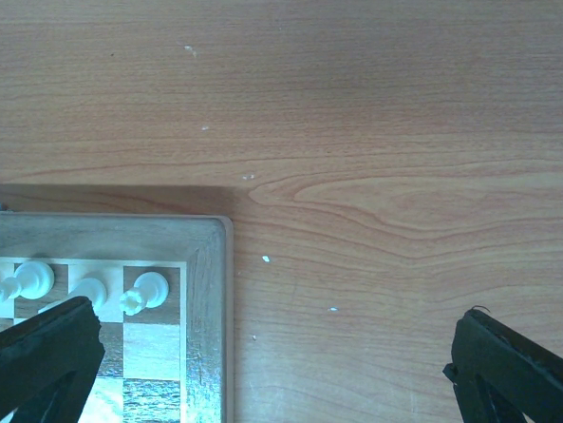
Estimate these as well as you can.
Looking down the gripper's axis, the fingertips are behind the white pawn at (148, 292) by seven centimetres.
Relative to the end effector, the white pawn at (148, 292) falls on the left.
